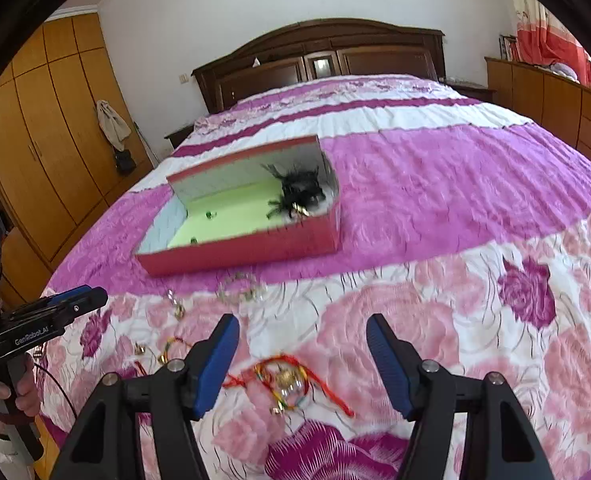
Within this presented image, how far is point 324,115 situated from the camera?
0.746 meters

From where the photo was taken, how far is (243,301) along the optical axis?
9.52 inches

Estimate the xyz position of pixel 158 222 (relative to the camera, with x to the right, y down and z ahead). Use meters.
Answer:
(-0.222, -0.031, 0.352)

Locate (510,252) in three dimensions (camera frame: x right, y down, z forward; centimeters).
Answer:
(23.6, 0.8, 19.2)

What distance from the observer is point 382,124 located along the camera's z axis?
1.834 ft

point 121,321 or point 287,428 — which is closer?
point 287,428

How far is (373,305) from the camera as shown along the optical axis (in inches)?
7.74

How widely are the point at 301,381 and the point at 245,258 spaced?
150mm

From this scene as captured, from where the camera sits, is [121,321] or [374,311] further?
[121,321]

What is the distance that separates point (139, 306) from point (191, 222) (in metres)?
0.179

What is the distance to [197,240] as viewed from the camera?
0.352m

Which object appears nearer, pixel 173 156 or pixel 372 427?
pixel 372 427

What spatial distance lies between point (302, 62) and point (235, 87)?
21.71 inches

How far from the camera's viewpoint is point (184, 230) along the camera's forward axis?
0.391 metres

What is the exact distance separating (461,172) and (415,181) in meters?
0.093

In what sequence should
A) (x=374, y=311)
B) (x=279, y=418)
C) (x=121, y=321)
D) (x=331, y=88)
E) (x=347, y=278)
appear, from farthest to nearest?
(x=331, y=88) > (x=121, y=321) > (x=347, y=278) > (x=374, y=311) > (x=279, y=418)

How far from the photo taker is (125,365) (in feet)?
0.666

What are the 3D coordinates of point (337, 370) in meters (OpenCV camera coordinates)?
(0.031, 0.096, 0.160)

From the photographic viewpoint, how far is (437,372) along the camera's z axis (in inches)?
2.44

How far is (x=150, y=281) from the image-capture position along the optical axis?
30.6cm

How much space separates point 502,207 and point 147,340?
479mm

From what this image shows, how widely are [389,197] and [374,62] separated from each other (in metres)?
1.735

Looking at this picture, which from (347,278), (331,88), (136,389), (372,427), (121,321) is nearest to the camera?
(136,389)
